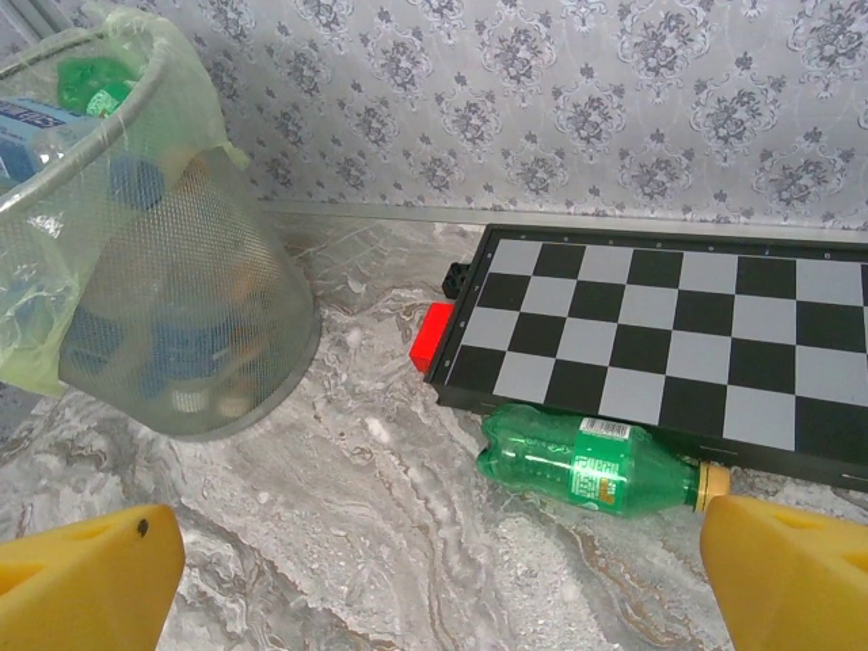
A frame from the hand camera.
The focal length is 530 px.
Give the straight-line distance between the checkerboard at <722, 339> and the tool tip. -> Approx. 0.354 m.
Identify whether the green bottle at <598, 464> is left or right of the gripper in the image. -> Right.
how far forward must the claw go to be level with the green bottle at <598, 464> -> Approx. 0.195 m.
sideways move needed to align with the yellow cap? -> Right 0.171 m.
